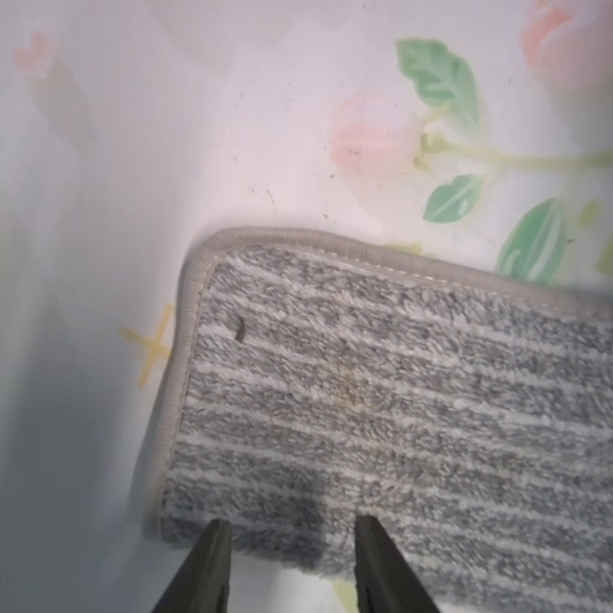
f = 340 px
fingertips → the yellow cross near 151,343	8 centimetres
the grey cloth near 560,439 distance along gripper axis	3 centimetres
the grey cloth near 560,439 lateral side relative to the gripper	right
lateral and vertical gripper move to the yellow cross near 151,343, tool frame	6 centimetres left and 2 centimetres up
